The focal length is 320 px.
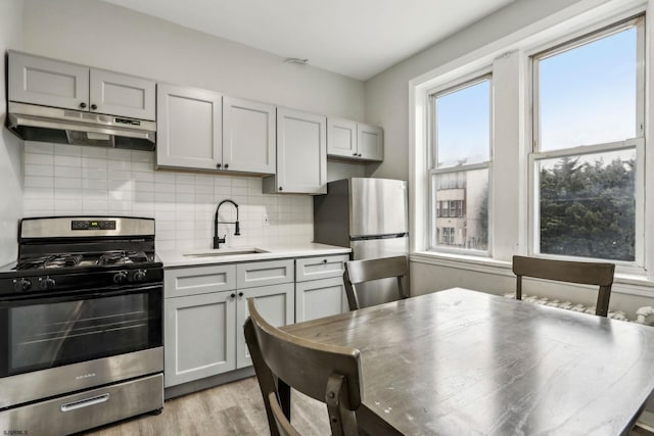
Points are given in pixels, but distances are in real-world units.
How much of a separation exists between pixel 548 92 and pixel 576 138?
17.0 inches

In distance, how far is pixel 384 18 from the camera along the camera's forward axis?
101 inches

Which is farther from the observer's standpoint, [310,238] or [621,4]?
[310,238]

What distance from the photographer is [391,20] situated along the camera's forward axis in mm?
2600

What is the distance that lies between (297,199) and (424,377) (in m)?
2.61

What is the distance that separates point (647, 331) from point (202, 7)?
126 inches

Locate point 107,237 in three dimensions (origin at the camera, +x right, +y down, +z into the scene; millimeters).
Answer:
(-1569, 139, 2260)

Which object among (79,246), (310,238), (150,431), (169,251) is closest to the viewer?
(150,431)

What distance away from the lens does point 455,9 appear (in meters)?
2.45

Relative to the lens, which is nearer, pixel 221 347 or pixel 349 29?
pixel 221 347

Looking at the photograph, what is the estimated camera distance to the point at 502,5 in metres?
2.41

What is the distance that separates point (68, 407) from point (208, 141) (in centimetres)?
186

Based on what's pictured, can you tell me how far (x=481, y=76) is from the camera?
2783 mm

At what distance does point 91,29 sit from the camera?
2.31 metres

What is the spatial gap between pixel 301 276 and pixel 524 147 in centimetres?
199

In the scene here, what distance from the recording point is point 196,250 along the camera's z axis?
2.66 metres

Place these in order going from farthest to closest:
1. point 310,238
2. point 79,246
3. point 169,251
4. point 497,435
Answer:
point 310,238, point 169,251, point 79,246, point 497,435

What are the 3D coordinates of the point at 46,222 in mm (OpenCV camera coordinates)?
(-1848, 27, 2080)

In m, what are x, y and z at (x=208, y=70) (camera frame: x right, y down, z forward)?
(-1.05, -1.30, 2.80)

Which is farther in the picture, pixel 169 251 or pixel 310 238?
pixel 310 238

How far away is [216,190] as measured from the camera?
2.83m

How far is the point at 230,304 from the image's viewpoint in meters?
2.22

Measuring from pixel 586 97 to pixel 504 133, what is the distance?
0.52 m
